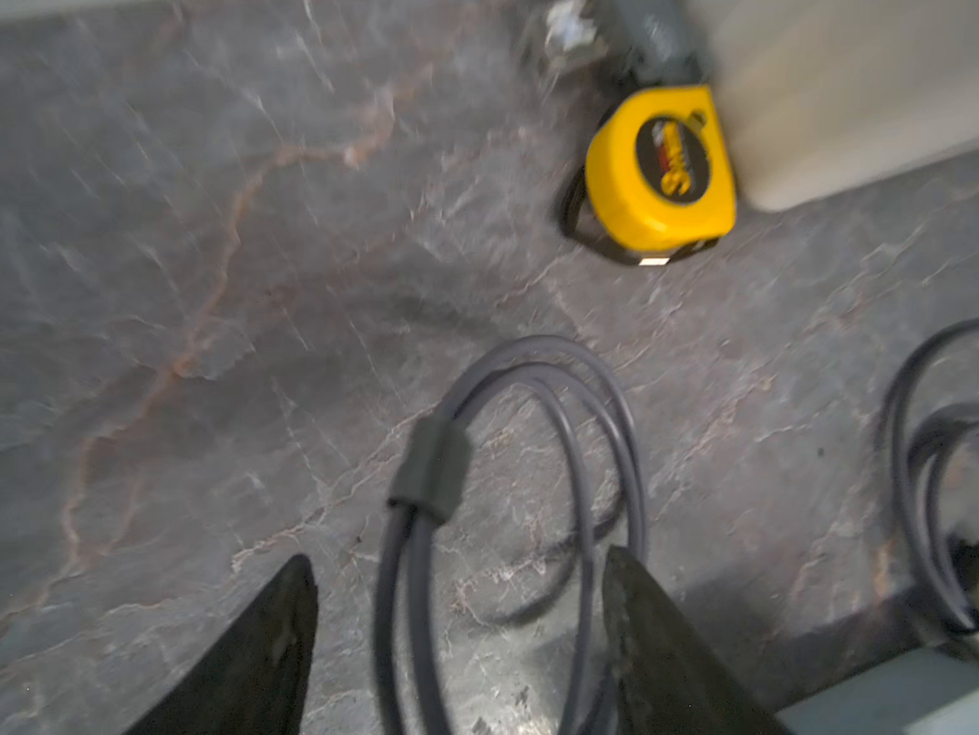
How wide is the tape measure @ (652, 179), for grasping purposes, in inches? 2.4 in
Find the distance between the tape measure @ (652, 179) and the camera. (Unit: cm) 16.2 cm
